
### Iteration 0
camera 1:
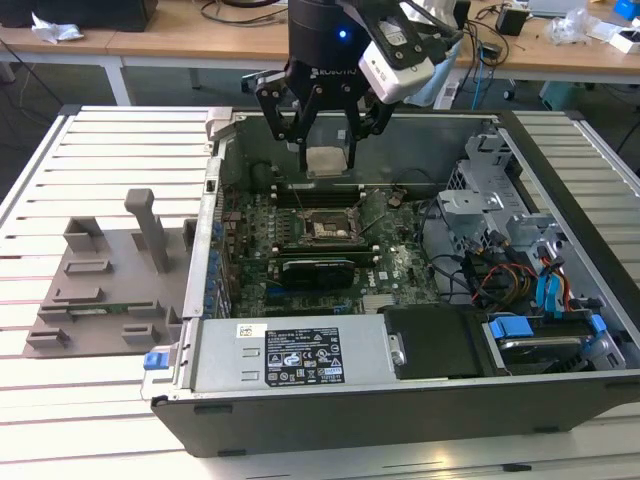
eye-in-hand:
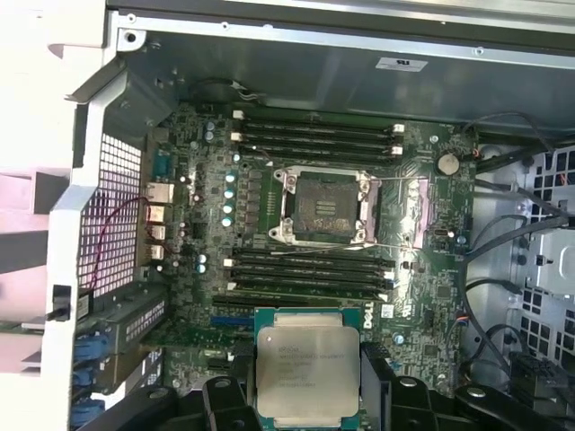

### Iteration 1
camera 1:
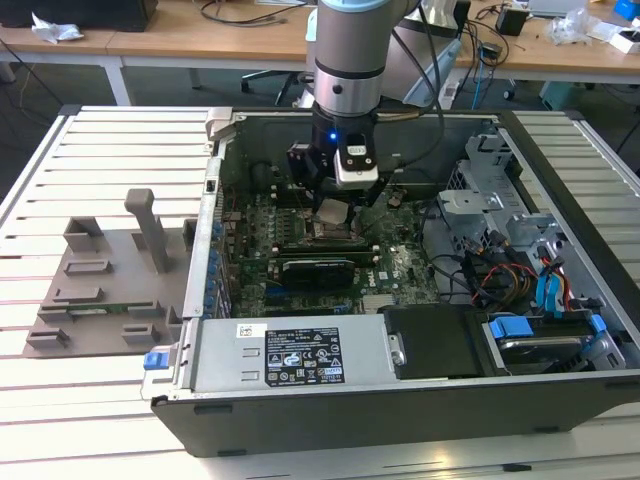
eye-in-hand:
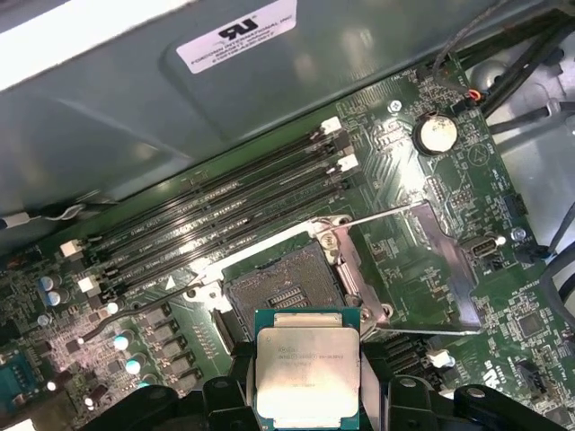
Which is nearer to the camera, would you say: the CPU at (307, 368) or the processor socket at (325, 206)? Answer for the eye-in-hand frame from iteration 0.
the CPU
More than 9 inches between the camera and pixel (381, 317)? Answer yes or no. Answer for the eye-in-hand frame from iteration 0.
yes
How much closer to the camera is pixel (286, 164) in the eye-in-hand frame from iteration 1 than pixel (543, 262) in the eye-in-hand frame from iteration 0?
2.6 inches
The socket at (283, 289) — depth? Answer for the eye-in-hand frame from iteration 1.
roughly 7.8 inches
